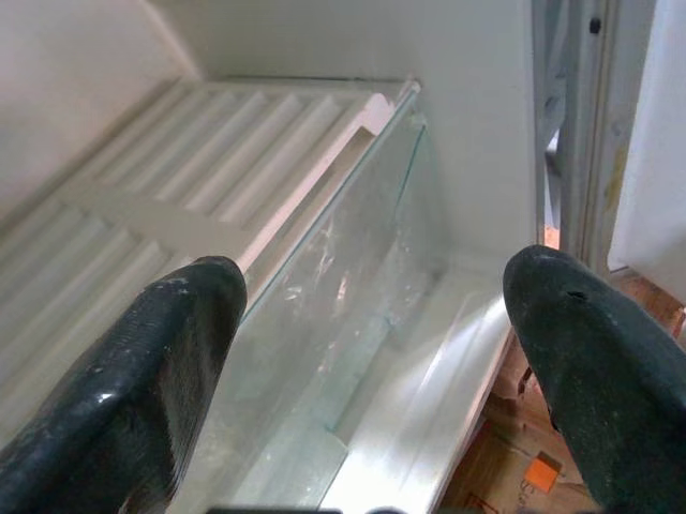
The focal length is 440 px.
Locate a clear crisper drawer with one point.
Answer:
[343, 290]

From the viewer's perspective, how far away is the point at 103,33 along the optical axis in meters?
0.397

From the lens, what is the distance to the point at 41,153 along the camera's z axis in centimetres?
37.5

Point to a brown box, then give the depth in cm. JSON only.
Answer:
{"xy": [505, 472], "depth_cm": 55.2}

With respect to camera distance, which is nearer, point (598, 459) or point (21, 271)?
point (598, 459)

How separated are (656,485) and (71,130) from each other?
45.9cm

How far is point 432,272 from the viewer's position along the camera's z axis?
452mm

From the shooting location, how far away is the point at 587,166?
1.063 ft

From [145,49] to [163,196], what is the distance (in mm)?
216

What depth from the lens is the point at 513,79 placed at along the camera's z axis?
29.1 centimetres

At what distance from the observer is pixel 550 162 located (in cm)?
33.5

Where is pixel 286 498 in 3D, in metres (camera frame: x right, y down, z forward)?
(-0.046, 0.195, 0.350)

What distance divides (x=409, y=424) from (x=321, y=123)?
26.7 cm

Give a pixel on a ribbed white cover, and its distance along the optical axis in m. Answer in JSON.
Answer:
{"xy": [183, 160], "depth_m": 0.320}

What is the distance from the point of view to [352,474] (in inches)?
14.93

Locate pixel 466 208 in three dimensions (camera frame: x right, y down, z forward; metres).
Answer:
(0.116, -0.045, 0.416)

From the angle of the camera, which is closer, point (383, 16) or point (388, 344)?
point (383, 16)

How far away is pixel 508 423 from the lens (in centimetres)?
56.2

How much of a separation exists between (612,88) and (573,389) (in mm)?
265

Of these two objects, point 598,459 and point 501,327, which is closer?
point 598,459
